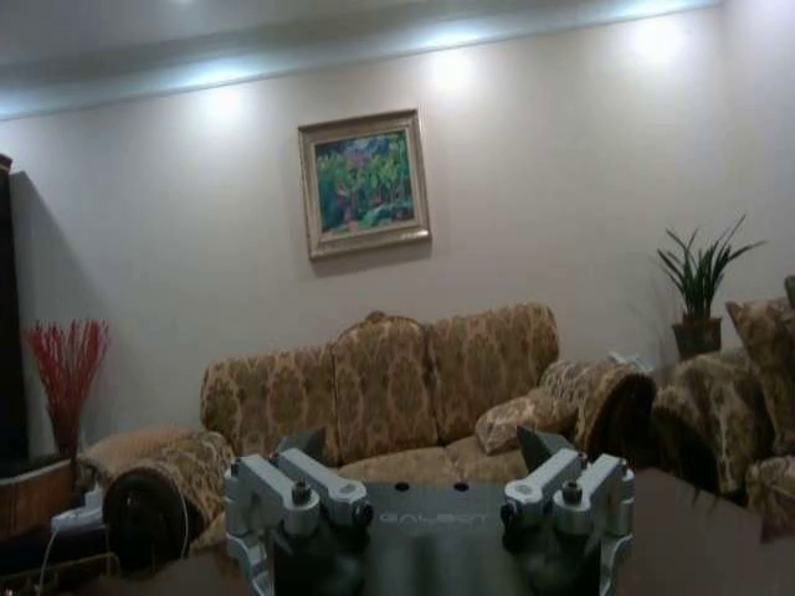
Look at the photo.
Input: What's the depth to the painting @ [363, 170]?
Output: 265 cm.
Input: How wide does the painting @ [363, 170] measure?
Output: 78 cm.
